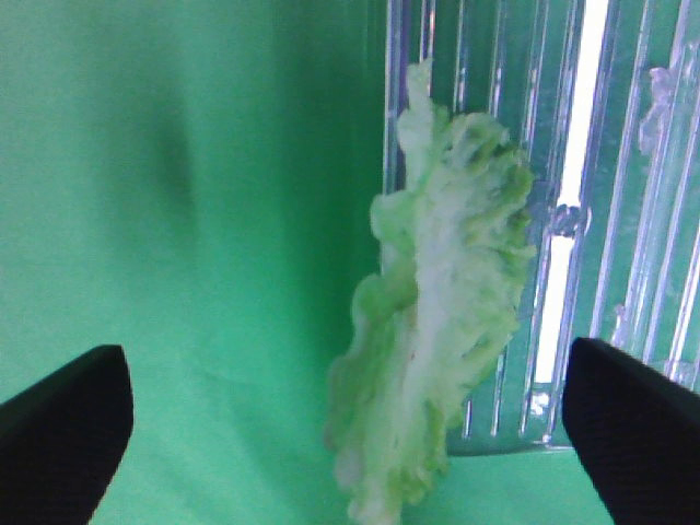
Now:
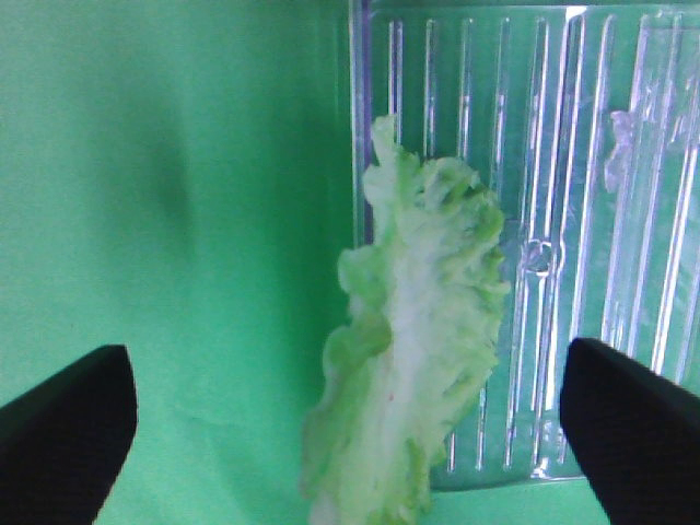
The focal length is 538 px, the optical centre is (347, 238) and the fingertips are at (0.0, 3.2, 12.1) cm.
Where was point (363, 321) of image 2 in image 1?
[392, 271]
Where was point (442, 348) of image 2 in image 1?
[463, 310]
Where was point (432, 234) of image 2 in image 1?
[458, 193]
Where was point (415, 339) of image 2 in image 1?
[437, 299]
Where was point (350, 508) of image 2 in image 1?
[372, 462]
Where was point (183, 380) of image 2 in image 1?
[200, 336]
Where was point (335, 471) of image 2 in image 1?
[359, 425]
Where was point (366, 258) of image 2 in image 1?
[399, 202]
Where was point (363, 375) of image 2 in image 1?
[389, 329]
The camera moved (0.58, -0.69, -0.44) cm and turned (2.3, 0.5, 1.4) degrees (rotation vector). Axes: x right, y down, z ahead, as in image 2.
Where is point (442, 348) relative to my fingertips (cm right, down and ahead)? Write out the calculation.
Same point in image 1: (463, 310)
Lens distortion: small
Corrected for the turn = (463, 310) rotated by (-2.3, -0.5, -1.4) degrees = (461, 329)
Shift in x = 461 − 442 = 19 px
Pixels from centre = 461 − 347 = 114 px
Depth = (focal length × move right − pixels from centre × move ahead) ÷ shift = (538 × 0.58 − 114 × (-0.44)) ÷ 19 = (312.04 − (-50.16)) ÷ 19 = 362.2 ÷ 19 = 19.1 cm
Right of the camera = (x − centre x) × depth ÷ focal length = (442 − 347) × 19.1 ÷ 538 = 3.4 cm
Down from the camera = (y − centre y) × depth ÷ focal length = (348 − 238) × 19.1 ÷ 538 = 3.9 cm
From the fingertips = (right, down, depth) − fingertips = (3.4, 3.9, 19.1) − (0.0, 3.2, 12.1) = (3.4, 0.7, 7.0) cm
Between the fingers? no
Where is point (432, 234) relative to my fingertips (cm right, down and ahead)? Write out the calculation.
Same point in image 1: (458, 193)
Lens distortion: small
Corrected for the turn = (458, 193) rotated by (-2.3, -0.5, -1.4) degrees = (452, 212)
Shift in y = 212 − 234 = -22 px
Pixels from centre = 212 − 238 = -26 px
Depth = (focal length × move down − pixels from centre × move ahead) ÷ shift = (538 × (-0.69) − (-26) × (-0.44)) ÷ (-22) = (-371.22 − 11.44) ÷ (-22) = -382.66 ÷ (-22) = 17.4 cm
Right of the camera = (x − centre x) × depth ÷ focal length = (432 − 347) × 17.4 ÷ 538 = 2.7 cm
Down from the camera = (y − centre y) × depth ÷ focal length = (234 − 238) × 17.4 ÷ 538 = -0.1 cm
From the fingertips = (right, down, depth) − fingertips = (2.7, -0.1, 17.4) − (0.0, 3.2, 12.1) = (2.7, -3.3, 5.3) cm
Between the fingers? no
